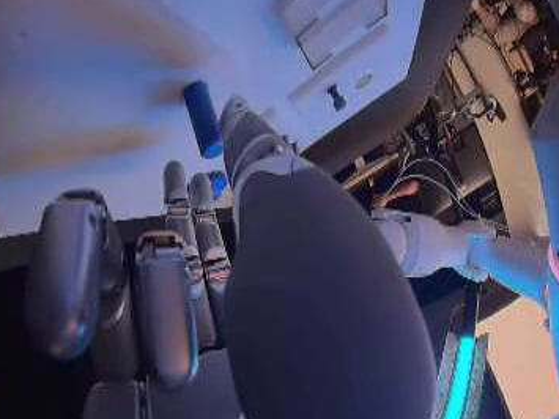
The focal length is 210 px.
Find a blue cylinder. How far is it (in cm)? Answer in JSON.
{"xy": [197, 100], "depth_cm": 11.6}
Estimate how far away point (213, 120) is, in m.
0.114
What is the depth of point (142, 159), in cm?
17.1
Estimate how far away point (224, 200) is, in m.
0.402
